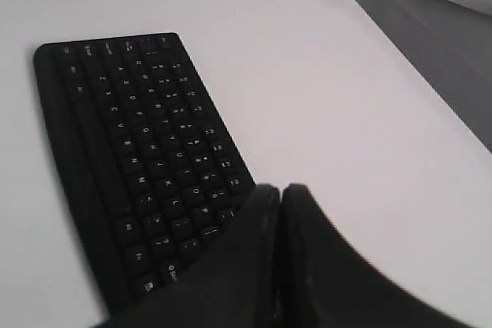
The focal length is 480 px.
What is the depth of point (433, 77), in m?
1.134
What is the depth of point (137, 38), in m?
0.489
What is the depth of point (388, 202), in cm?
49.8
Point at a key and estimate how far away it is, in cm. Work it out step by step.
Pixel: (137, 257)
Opposite edges: (132, 246), (141, 273)
Size in the image = √((141 − 132)² + (273 − 246)²) = 28 px
True size ≈ 2.0 cm
Distance from the camera = focal length × true size / size in the image = 480 × 2.0 / 28 = 34.3 cm
